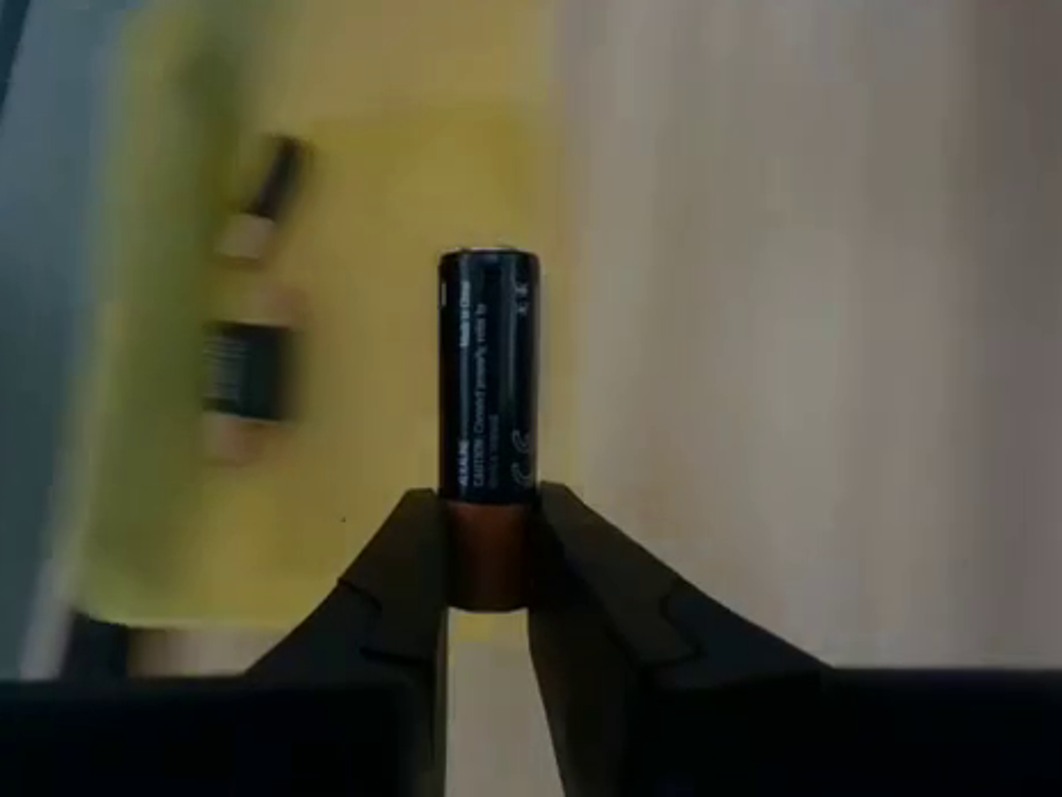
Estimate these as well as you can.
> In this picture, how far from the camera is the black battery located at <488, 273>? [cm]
approximately 9.6 centimeters
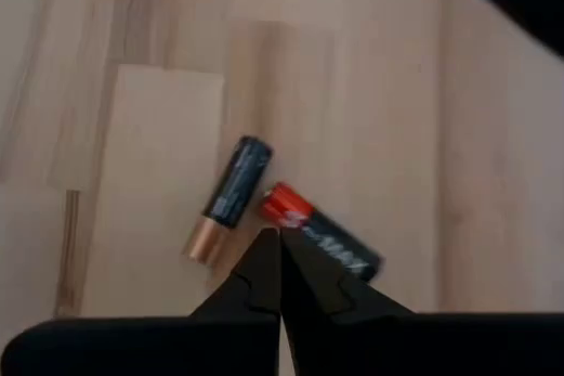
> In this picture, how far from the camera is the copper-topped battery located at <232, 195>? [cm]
approximately 12.4 centimeters
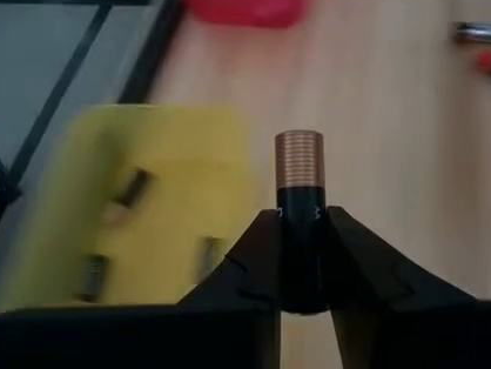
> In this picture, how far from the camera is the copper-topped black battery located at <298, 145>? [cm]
approximately 10.1 centimeters
